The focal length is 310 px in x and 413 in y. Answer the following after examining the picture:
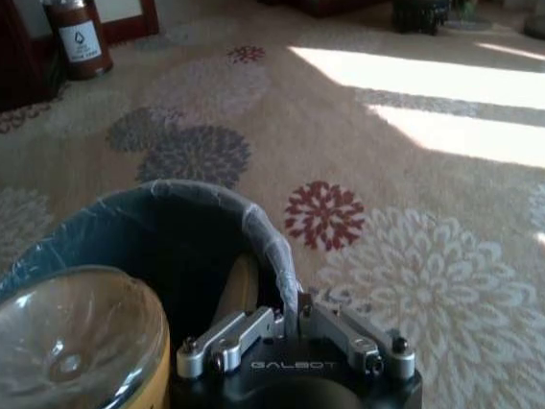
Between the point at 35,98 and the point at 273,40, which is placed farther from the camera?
the point at 273,40

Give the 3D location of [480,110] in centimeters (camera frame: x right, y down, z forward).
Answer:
(73.9, -25.0, 111.0)

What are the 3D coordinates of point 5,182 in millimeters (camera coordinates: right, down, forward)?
(-880, -53, 1005)

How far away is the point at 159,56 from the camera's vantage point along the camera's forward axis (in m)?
1.65

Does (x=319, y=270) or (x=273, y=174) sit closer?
(x=319, y=270)

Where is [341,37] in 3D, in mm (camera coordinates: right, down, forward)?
(367, -668, 1663)

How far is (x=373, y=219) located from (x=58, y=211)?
2.916 feet

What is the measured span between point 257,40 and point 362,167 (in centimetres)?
103.7

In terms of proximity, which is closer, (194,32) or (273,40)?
(273,40)

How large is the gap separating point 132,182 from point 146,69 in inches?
29.81

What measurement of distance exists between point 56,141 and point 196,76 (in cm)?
61.2

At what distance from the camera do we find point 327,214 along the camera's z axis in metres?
0.82

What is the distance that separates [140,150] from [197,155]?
8.47 inches

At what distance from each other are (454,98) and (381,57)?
0.40 meters

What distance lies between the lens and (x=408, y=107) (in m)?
1.15

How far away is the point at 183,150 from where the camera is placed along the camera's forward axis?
106.1 cm

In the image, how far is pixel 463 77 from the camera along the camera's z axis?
1.28 m

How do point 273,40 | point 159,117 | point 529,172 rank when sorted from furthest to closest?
point 273,40
point 159,117
point 529,172

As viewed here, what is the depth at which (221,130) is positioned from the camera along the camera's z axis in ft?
3.69

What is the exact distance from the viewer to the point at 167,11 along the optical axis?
2231 millimetres

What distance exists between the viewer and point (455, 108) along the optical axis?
1.13m

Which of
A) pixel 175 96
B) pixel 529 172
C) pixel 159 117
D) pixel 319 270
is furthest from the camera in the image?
pixel 175 96

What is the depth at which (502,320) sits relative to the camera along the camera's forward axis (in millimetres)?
612
